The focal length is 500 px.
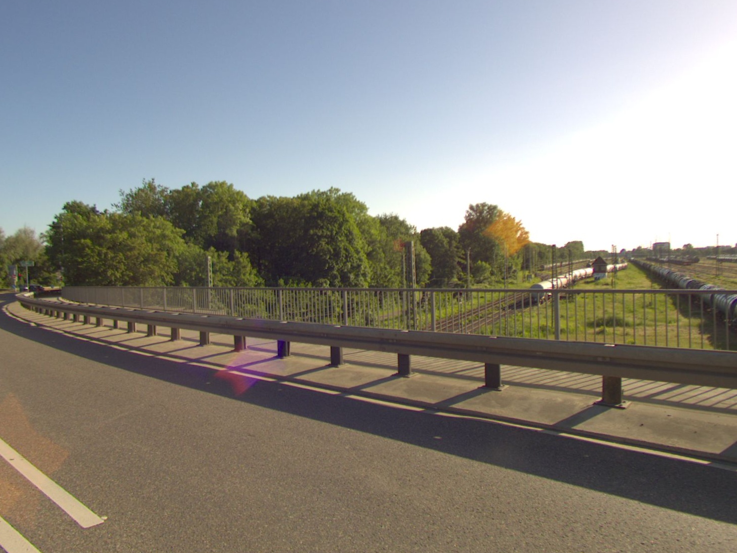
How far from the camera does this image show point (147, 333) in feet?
40.0

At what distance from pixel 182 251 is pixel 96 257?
10.9 meters

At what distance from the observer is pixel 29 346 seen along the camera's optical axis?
11.8 meters

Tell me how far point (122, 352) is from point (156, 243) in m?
60.1

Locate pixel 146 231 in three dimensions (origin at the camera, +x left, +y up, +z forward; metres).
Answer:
(29.60, 5.79, 64.13)

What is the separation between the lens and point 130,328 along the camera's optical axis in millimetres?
13115

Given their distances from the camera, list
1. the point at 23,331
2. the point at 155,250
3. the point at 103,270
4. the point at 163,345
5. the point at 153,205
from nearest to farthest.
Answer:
the point at 163,345 → the point at 23,331 → the point at 103,270 → the point at 155,250 → the point at 153,205

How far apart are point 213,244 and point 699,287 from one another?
247 feet

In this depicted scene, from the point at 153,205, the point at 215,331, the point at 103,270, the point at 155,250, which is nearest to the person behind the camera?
the point at 215,331

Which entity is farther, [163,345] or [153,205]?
[153,205]

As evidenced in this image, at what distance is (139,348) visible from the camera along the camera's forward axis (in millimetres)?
10902

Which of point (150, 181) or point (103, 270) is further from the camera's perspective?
point (150, 181)

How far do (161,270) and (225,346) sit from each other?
169 feet

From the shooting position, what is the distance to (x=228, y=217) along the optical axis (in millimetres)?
75590

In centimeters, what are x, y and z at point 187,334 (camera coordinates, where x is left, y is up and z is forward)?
(463, -143, 1238)

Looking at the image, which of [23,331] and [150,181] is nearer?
[23,331]

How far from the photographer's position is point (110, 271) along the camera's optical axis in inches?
2052

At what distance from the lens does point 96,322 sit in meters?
14.9

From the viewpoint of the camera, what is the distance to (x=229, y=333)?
9.29 meters

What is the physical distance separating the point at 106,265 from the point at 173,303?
39.6m

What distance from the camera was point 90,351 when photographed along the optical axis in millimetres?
10878

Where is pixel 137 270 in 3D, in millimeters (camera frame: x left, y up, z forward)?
(25409, 648, 52996)

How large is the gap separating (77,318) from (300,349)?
11.6 metres
